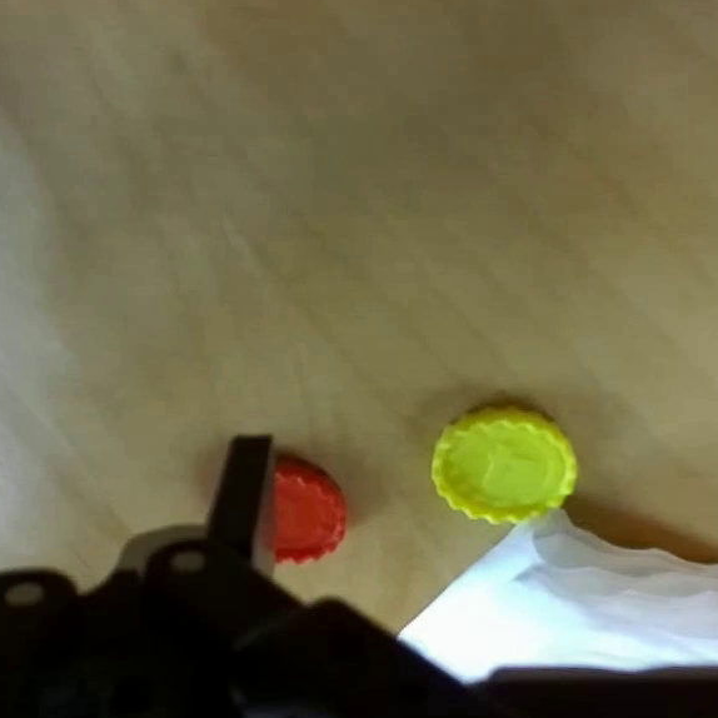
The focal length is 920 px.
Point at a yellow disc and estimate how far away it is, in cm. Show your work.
Pixel: (504, 463)
Opposite edges: (430, 464), (577, 464)
Span in pixels = 577 - 430 = 147 px
Physical span ~ 3.2 cm
Distance = focal length * physical span / span in pixels = 920 * 3.2 / 147 = 20.0 cm
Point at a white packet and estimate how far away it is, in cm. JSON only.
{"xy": [648, 607], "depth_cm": 20.9}
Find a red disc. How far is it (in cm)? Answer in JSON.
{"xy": [308, 512], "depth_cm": 22.4}
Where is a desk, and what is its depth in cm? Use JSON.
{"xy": [422, 208], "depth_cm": 17.5}
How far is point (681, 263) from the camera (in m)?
0.175
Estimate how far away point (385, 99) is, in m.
0.163
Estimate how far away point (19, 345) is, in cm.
20.9
